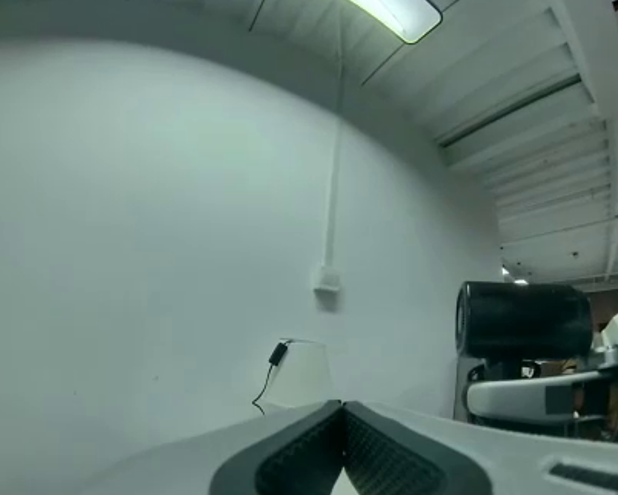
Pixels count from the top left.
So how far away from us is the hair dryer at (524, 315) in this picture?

13.2 centimetres, roughly.

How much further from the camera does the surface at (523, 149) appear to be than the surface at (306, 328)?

The surface at (523, 149) sits 67.3 centimetres further back.

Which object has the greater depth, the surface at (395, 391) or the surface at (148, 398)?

The surface at (395, 391) sits farther back.

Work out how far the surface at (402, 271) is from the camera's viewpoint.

The camera is 109.1 centimetres from the surface at (402, 271).

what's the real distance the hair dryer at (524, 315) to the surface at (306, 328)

About 72.4 centimetres, straight-line.

